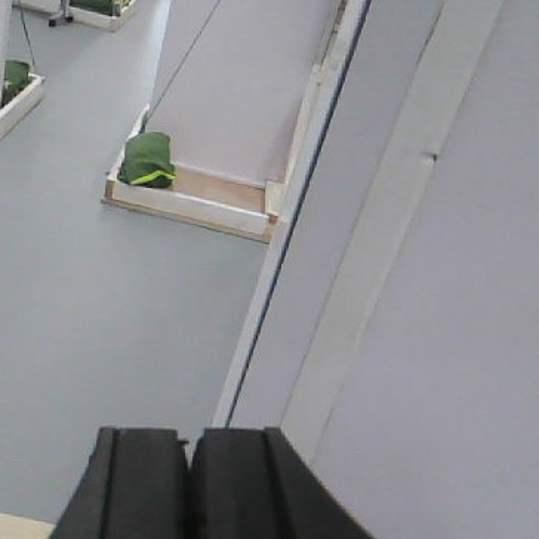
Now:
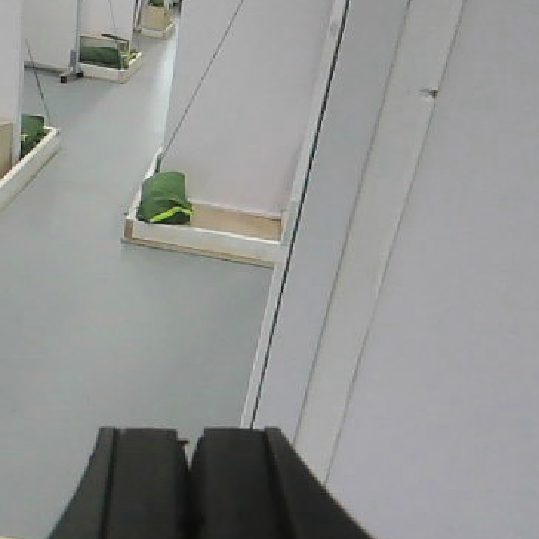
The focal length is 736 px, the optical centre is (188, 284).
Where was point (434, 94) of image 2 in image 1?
[435, 157]
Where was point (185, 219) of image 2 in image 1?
[168, 184]
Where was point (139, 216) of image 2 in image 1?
[121, 178]
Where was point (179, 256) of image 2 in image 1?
[158, 222]
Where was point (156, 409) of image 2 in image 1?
[123, 381]
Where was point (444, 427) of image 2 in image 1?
[412, 478]
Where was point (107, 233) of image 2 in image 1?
[87, 191]
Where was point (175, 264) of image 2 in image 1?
[153, 230]
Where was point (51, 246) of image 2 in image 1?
[28, 202]
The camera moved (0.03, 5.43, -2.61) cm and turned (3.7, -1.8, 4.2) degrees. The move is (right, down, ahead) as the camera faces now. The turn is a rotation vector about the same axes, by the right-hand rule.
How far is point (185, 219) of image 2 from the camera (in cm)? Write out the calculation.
Match in image 1: (168, 184)
Lens distortion: small
Without the rotation = (168, 184) rotated by (-3.7, 1.8, -4.2) degrees = (186, 233)
Parallax in y = 233 - 219 = 14 px
Pixels from centre = 233 - 284 = -51 px
Depth = (focal length * move down - pixels from centre * move ahead) / parallax = (736 * 5.43 - (-51) * (-2.61)) / 14 = (3996.48 - 133.11) / 14 = 3863.37 / 14 = 276.0 cm
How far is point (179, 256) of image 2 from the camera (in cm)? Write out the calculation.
Match in image 1: (158, 222)
Lens distortion: small
Without the rotation = (158, 222) rotated by (-3.7, 1.8, -4.2) degrees = (178, 271)
Parallax in y = 271 - 256 = 15 px
Pixels from centre = 271 - 284 = -13 px
Depth = (focal length * move down - pixels from centre * move ahead) / parallax = (736 * 5.43 - (-13) * (-2.61)) / 15 = (3996.48 - 33.93) / 15 = 3962.55 / 15 = 264.2 cm
